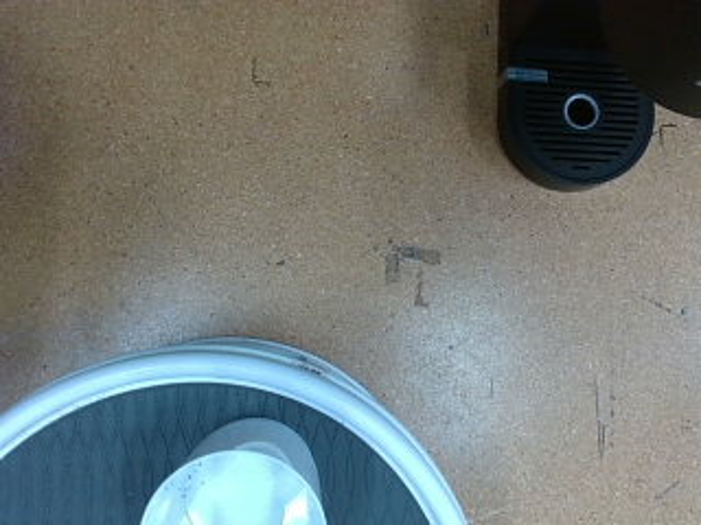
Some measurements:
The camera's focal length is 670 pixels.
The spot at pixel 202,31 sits fifty-four centimetres from the camera.
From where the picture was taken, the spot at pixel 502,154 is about fifty-five centimetres away.
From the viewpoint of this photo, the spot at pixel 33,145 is fifty-two centimetres away.
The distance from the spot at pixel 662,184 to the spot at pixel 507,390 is twenty-one centimetres.
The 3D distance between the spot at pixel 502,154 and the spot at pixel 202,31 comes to twenty-six centimetres.
